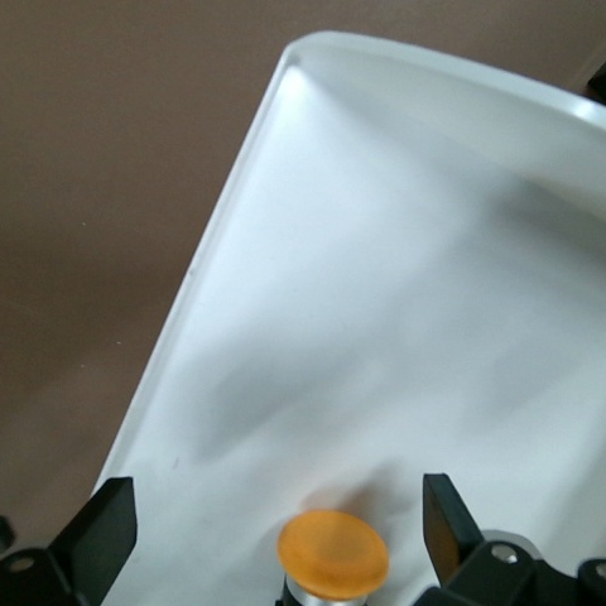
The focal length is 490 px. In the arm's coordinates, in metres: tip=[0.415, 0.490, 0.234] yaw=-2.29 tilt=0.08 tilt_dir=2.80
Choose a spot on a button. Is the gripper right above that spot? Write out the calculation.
Button: pixel (331, 554)
Going straight down, the gripper lands at: (280, 453)
Offset right in the picture ~ 0.018 m
Offset up in the picture ~ -0.023 m
Picture right, in the arm's axes = (cos(yaw), sin(yaw)) = (cos(-2.29), sin(-2.29)) = (-0.659, -0.752)
Picture up, in the arm's axes = (-sin(yaw), cos(yaw)) = (0.752, -0.659)
Move = offset right * picture right + offset up * picture up = 0.018 * (-0.659, -0.752) + (-0.023) * (0.752, -0.659) = (-0.029, 0.002) m
Target = tip + move = (0.415, 0.490) + (-0.029, 0.002) = (0.386, 0.492) m
Distance to move = sqrt((-0.029)**2 + 0.002**2) = 0.029 m
Lined up (within 0.02 m)? 0.029 >= 0.02, so no
